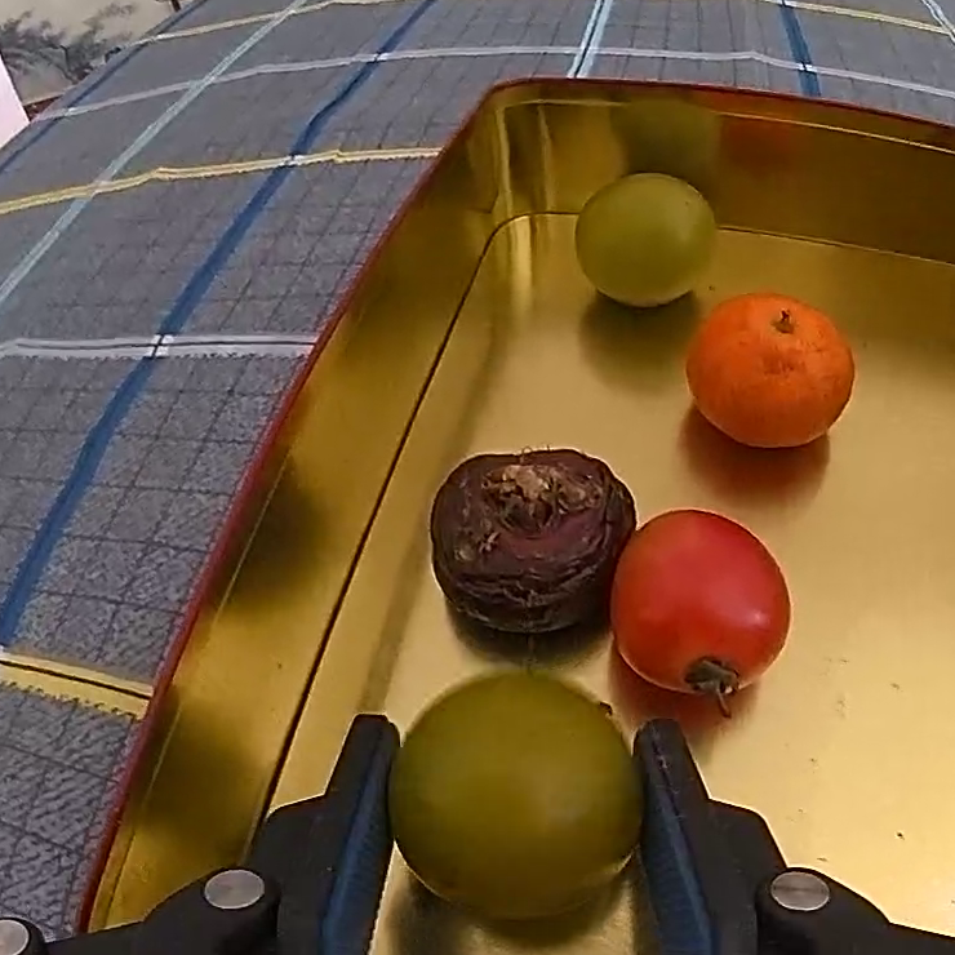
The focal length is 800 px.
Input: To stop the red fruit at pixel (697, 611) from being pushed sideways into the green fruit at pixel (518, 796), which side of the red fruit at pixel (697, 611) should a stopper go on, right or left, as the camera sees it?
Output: left
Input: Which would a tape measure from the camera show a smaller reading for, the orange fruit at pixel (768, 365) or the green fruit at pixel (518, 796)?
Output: the green fruit
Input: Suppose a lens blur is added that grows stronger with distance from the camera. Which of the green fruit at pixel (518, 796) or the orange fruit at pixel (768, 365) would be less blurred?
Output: the green fruit
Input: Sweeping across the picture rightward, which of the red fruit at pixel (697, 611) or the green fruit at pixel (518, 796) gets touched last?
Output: the red fruit
